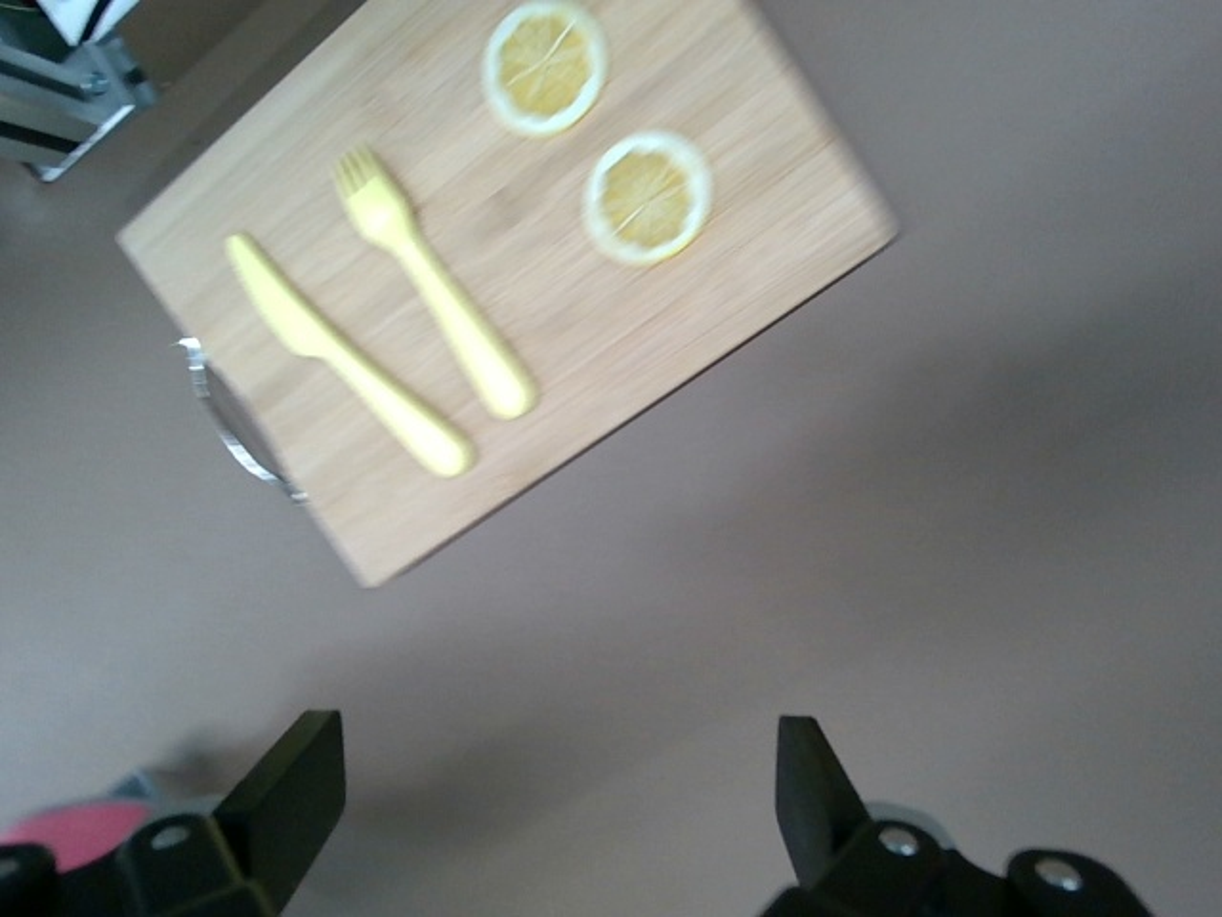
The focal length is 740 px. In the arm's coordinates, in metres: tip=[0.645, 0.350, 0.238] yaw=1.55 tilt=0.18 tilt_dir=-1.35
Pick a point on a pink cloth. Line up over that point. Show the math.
Pink cloth: pixel (73, 845)
Going straight down, the gripper lands at: (668, 503)
Offset right in the image ~ -0.302 m
Offset up in the image ~ -0.167 m
Image right, in the arm's axes = (cos(yaw), sin(yaw)) = (cos(1.55), sin(1.55)) = (0.021, 1.000)
Image up, in the arm's axes = (-sin(yaw), cos(yaw)) = (-1.000, 0.021)
Move = offset right * image right + offset up * image up = -0.302 * (0.021, 1.000) + (-0.167) * (-1.000, 0.021) = (0.161, -0.306) m
Target = tip + move = (0.645, 0.350) + (0.161, -0.306) = (0.806, 0.044) m
Length of the move = sqrt(0.161**2 + (-0.306)**2) = 0.346 m
Already lined up (within 0.02 m)? 0.346 >= 0.02, so no
